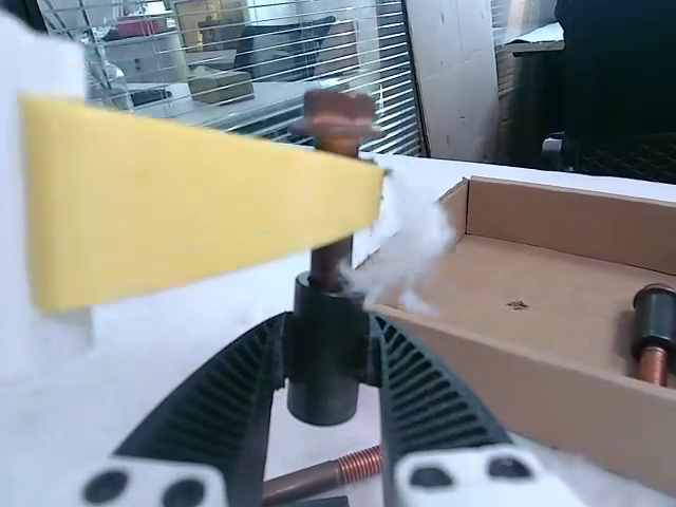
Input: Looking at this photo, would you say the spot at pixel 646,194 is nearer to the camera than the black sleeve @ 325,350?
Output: No
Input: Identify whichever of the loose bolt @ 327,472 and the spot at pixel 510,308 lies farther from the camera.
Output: The spot at pixel 510,308 lies farther out.
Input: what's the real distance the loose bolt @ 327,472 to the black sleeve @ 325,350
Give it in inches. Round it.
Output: It's about 3 inches.
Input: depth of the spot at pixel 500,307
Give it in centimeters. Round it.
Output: Estimated at 26 centimeters.
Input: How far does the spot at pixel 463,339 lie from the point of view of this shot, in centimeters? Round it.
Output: About 19 centimeters from the camera.
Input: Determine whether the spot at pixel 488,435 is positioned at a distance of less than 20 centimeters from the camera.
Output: Yes
